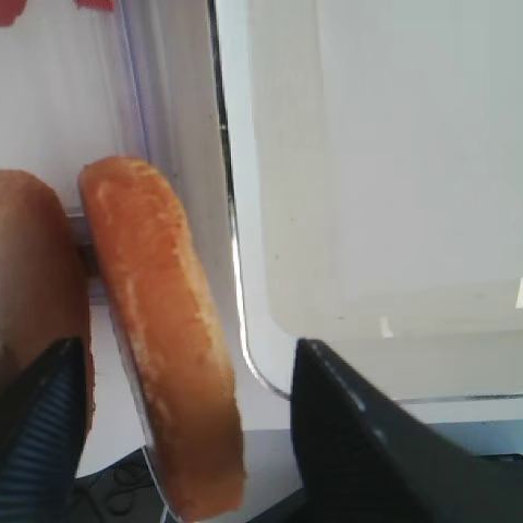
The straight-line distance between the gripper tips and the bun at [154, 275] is 3.1 cm.
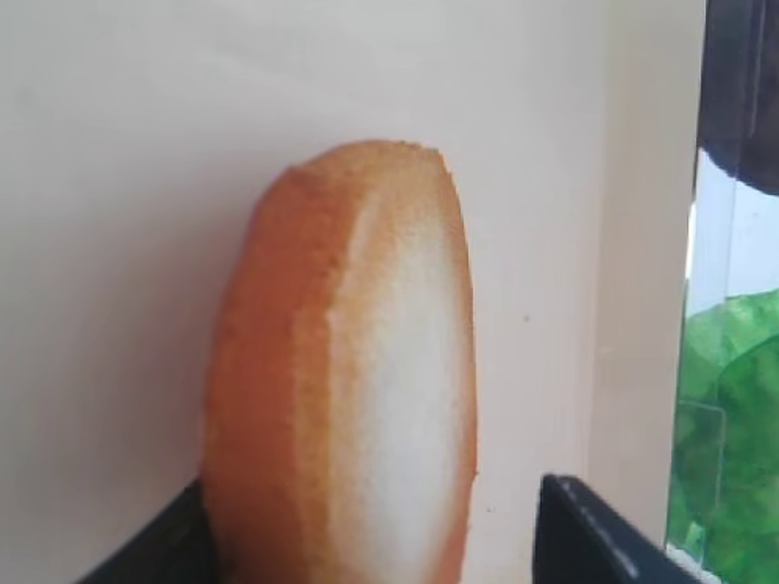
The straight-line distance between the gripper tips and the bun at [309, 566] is 3.3 cm.
